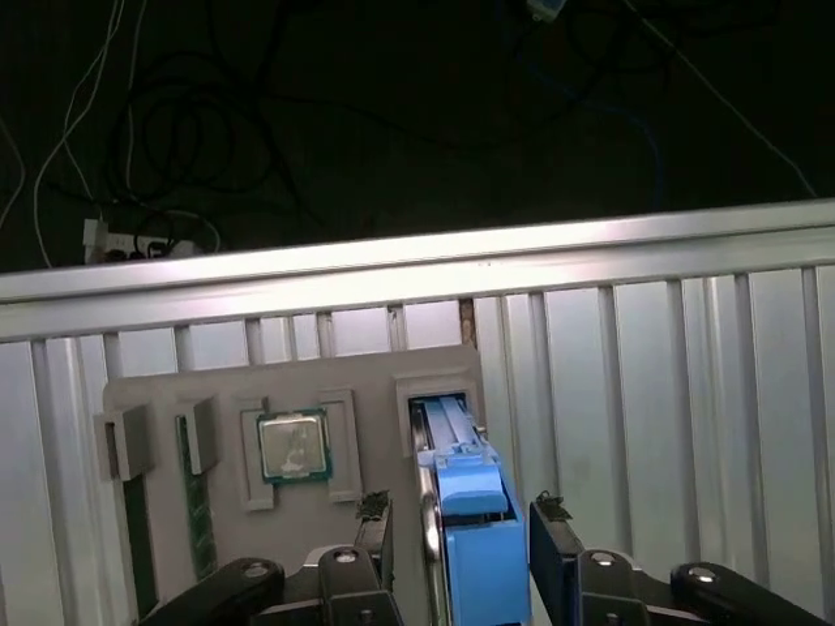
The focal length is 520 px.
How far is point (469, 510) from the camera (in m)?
0.133
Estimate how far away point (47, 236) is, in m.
1.091
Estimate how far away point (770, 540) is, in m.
0.297
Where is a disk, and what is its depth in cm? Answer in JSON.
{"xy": [476, 562], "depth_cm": 13.2}
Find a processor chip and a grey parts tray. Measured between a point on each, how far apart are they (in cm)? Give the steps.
Processor chip: at (294, 447), depth ≈ 26.7 cm
Grey parts tray: at (171, 393), depth ≈ 27.6 cm
Gap in the image plane ≈ 7.3 cm
Depth gap = 27.6 - 26.7 = 0.9 cm
Straight-line distance = sqrt(gap in the image plane^2 + depth gap^2) = sqrt(7.3^2 + 0.9^2) = 7.4 cm
